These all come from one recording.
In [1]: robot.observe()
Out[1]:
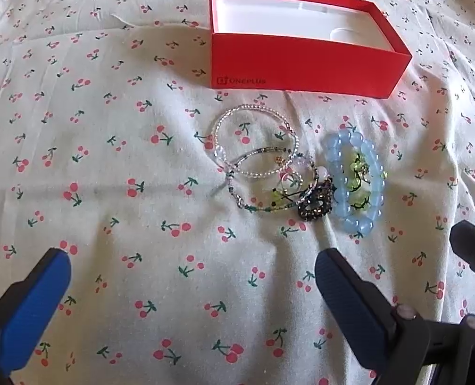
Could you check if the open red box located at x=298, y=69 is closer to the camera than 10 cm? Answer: No.
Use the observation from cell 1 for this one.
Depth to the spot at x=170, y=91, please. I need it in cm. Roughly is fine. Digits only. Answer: 22
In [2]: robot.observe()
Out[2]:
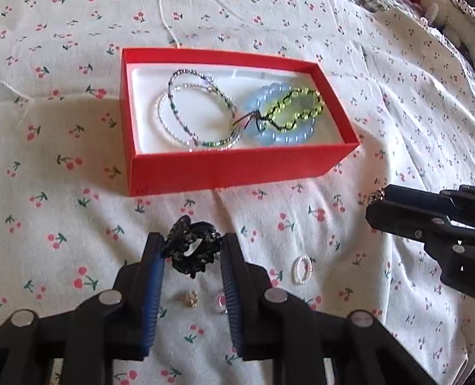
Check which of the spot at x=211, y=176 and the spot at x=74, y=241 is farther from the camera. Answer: spot at x=211, y=176
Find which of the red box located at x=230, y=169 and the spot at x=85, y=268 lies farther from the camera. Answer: red box located at x=230, y=169
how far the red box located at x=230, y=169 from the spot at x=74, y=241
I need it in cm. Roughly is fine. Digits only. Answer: 11
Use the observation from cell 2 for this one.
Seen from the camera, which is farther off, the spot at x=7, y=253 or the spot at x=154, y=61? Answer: spot at x=154, y=61
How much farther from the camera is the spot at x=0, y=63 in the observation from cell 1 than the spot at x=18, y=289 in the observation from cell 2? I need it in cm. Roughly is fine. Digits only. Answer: 10
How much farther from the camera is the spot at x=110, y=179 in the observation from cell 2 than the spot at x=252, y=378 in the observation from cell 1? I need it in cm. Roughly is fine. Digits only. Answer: 5
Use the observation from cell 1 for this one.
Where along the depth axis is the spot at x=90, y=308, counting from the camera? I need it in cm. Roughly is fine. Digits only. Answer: 15
